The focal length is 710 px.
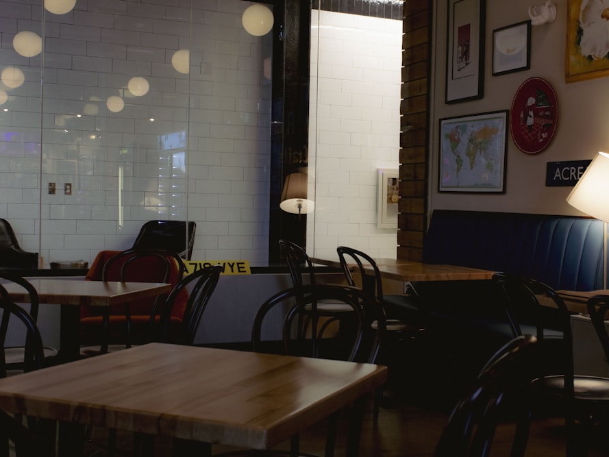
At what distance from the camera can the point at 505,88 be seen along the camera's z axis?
494cm

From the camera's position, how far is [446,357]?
457cm

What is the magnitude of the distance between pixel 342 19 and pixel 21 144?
2783 mm

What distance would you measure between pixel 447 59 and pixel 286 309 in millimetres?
2361

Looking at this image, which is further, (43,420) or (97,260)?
(97,260)

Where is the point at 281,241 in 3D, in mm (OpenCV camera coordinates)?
(-161, 90, 4938)

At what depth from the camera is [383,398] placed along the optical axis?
4241mm

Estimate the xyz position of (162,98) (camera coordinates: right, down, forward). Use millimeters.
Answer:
(-1121, -1029, 5661)

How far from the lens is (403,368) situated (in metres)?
5.01

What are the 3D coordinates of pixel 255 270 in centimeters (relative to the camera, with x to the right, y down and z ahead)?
(-39, 35, 580)

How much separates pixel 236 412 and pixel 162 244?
4.40m

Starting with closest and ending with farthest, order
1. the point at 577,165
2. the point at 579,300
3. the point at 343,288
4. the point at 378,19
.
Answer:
the point at 343,288
the point at 579,300
the point at 577,165
the point at 378,19

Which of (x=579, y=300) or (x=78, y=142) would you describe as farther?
(x=78, y=142)

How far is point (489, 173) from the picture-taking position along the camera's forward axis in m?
5.04

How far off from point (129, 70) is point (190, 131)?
65cm

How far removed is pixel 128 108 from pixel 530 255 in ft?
10.5

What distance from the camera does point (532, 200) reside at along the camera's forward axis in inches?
183

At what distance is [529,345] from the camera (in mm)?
1338

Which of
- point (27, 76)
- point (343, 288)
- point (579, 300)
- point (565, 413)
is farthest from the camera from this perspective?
point (27, 76)

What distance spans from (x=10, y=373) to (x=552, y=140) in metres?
3.42

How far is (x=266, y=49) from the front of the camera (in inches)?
234

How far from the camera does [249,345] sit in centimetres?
564

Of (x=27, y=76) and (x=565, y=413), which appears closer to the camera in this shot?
(x=565, y=413)
